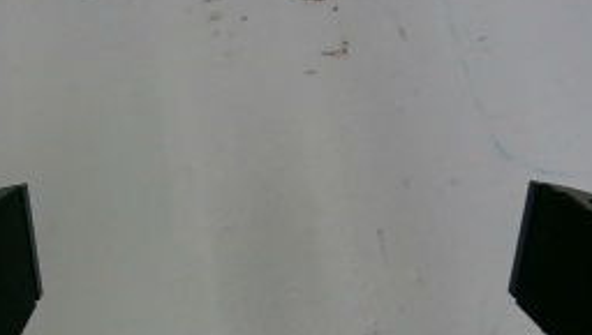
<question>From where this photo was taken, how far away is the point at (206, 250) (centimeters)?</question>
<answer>Seen from the camera, the point at (206, 250) lies at a depth of 22.9 centimeters.</answer>
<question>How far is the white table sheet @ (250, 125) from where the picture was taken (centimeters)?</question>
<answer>From the viewpoint of this photo, the white table sheet @ (250, 125) is 24.5 centimeters away.</answer>
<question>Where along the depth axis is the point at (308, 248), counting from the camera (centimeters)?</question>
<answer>From where the picture was taken, the point at (308, 248) is about 23.3 centimeters away.</answer>
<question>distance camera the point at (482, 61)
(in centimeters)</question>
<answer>Measured from the camera, the point at (482, 61) is 26.5 centimeters away.</answer>
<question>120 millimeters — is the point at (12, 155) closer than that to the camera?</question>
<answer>nope</answer>
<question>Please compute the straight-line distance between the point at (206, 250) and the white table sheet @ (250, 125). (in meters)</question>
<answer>distance from the point at (206, 250) to the white table sheet @ (250, 125) is roughly 0.064 meters</answer>
